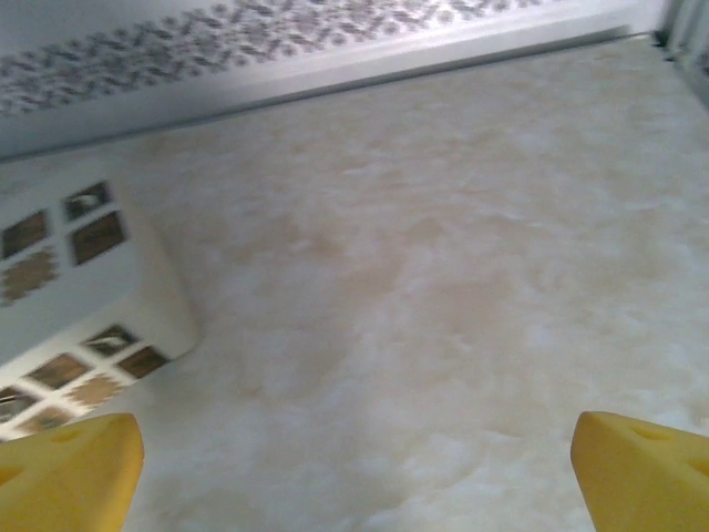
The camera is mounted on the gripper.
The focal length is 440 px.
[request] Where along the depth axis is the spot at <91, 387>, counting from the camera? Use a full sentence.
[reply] The camera is separated from the spot at <91, 387> by 30.7 centimeters.
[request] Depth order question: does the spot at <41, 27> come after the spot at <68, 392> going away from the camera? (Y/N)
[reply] Y
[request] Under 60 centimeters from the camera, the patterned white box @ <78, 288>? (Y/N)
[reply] Y
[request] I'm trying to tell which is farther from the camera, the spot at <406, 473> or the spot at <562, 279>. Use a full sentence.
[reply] Of the spot at <406, 473> and the spot at <562, 279>, the more distant from the viewpoint is the spot at <562, 279>.
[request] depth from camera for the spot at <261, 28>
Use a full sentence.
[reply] The distance from the camera to the spot at <261, 28> is 48.3 centimeters.
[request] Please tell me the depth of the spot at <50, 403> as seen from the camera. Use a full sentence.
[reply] The spot at <50, 403> appears at a camera distance of 29.5 centimeters.
